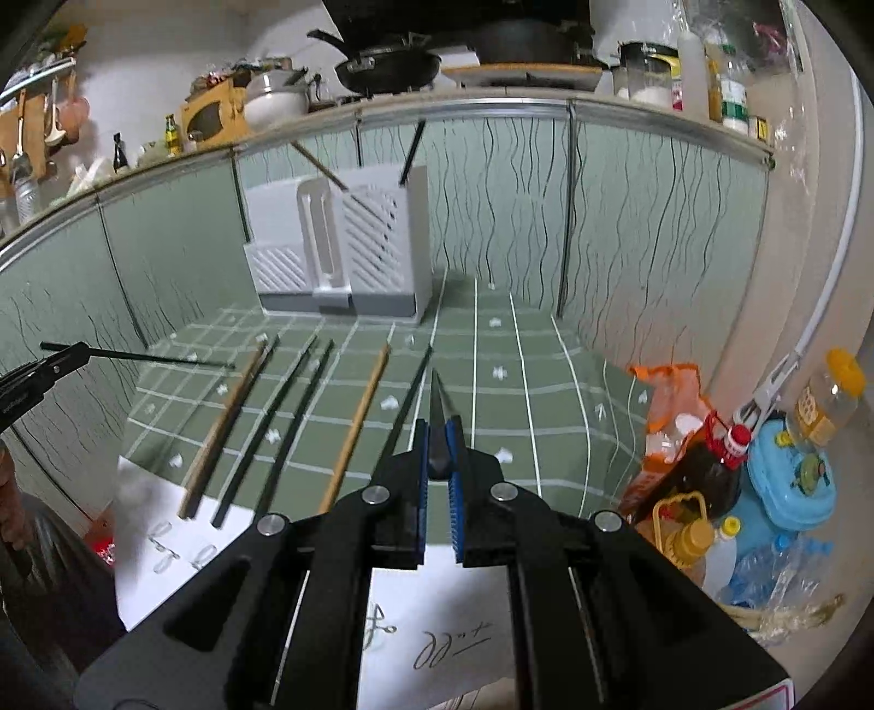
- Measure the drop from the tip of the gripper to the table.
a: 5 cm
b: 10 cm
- b
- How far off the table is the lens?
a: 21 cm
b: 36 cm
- a
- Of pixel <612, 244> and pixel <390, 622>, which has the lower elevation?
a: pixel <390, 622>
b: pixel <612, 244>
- a
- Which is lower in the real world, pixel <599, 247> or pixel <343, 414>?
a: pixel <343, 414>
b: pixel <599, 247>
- a
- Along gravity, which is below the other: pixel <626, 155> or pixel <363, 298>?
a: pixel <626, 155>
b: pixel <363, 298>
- b
